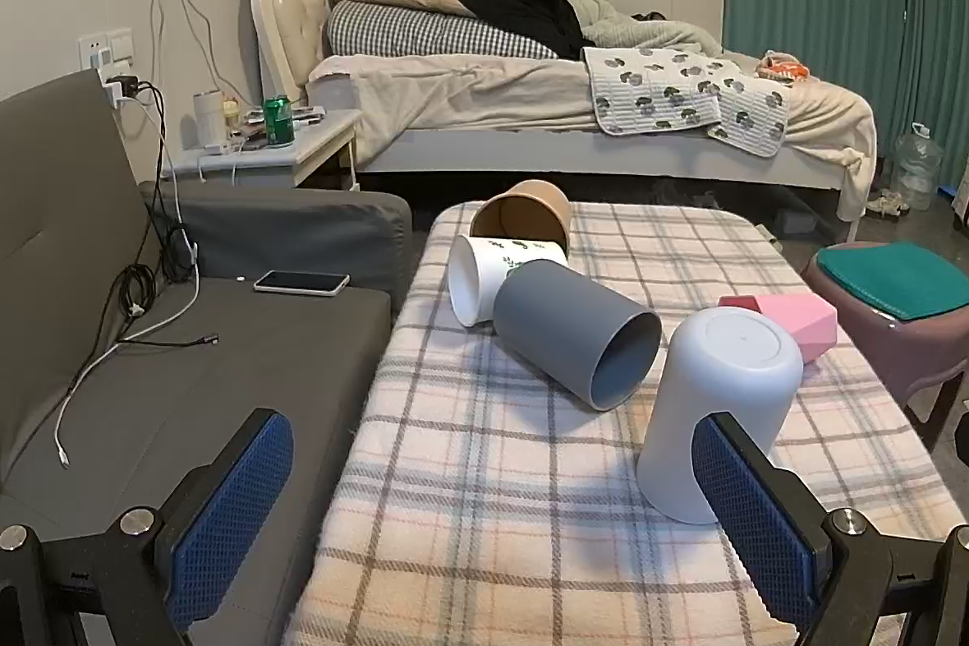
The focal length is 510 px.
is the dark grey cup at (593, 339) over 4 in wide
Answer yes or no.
No.
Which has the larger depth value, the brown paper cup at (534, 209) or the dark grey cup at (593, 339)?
The more distant is the brown paper cup.
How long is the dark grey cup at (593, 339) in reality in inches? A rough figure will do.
Approximately 5 in.
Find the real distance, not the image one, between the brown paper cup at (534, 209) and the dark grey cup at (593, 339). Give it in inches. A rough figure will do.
Around 7 in, point to point.
